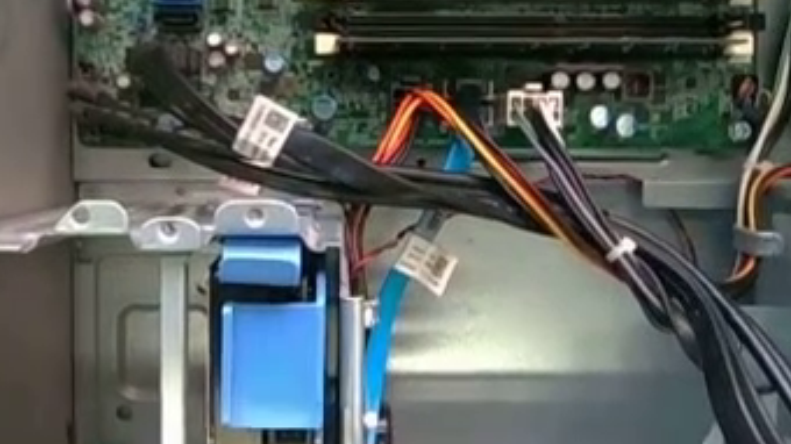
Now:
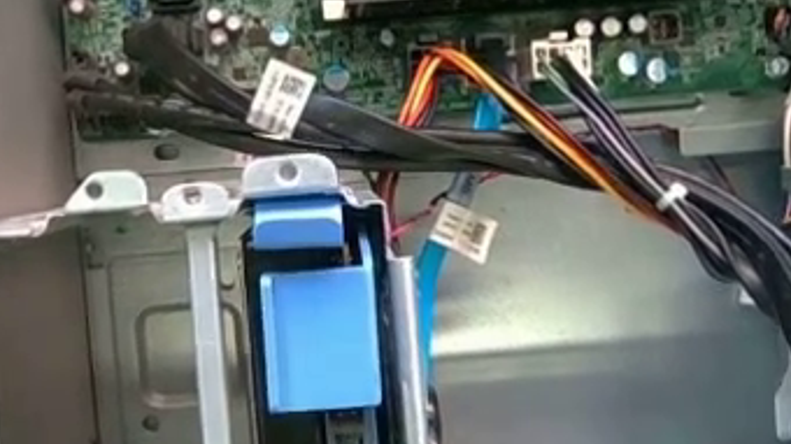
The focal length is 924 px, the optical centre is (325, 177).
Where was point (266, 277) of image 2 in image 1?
[228, 306]
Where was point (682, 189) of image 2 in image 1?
[632, 243]
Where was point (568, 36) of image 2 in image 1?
[544, 87]
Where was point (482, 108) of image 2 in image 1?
[455, 149]
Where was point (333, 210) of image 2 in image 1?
[293, 253]
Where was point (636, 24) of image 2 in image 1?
[610, 80]
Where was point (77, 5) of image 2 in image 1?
[87, 18]
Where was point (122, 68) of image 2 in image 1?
[123, 81]
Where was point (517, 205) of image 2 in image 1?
[484, 237]
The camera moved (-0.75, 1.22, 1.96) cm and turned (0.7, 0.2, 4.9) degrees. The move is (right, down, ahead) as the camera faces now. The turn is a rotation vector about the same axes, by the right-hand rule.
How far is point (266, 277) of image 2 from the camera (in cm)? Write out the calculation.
In image 1: (228, 306)
Lens distortion: small
Without the rotation = (228, 306) rotated by (-0.7, -0.2, -4.9) degrees = (236, 326)
Disparity in y = 326 - 277 = 49 px
Pixels from centre = 326 - 177 = 149 px
Depth = (focal length * move down - pixels from centre * move ahead) / disparity = (924 * 1.22 - 149 * 1.96) / 49 = (1127.28 - 292.04) / 49 = 835.24 / 49 = 17.0 cm
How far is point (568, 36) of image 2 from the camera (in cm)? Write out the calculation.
In image 1: (544, 87)
Lens distortion: small
Without the rotation = (544, 87) rotated by (-0.7, -0.2, -4.9) degrees = (532, 80)
Disparity in y = 80 - 36 = 44 px
Pixels from centre = 80 - 177 = -97 px
Depth = (focal length * move down - pixels from centre * move ahead) / disparity = (924 * 1.22 - (-97) * 1.96) / 44 = (1127.28 - (-190.12)) / 44 = 1317.4 / 44 = 29.9 cm
